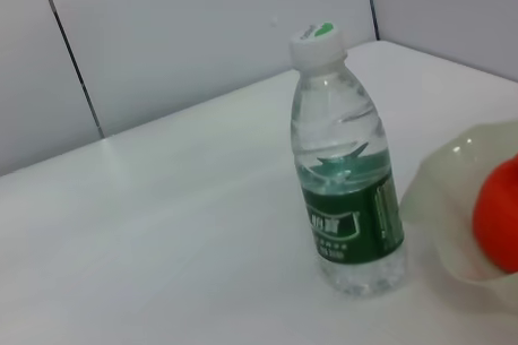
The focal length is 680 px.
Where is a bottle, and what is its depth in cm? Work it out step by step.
Pixel: (338, 143)
Edges: (314, 26), (371, 294)
Apparent size = sqrt((371 - 314)**2 + (294 - 26)**2) = 274 px
Physical size ~ 18.0 cm
Depth = focal length * physical size / apparent size = 680 * 18.0 / 274 = 44.7 cm
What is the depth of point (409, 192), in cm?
45.4
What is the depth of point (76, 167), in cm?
81.6
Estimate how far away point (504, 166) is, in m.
0.44
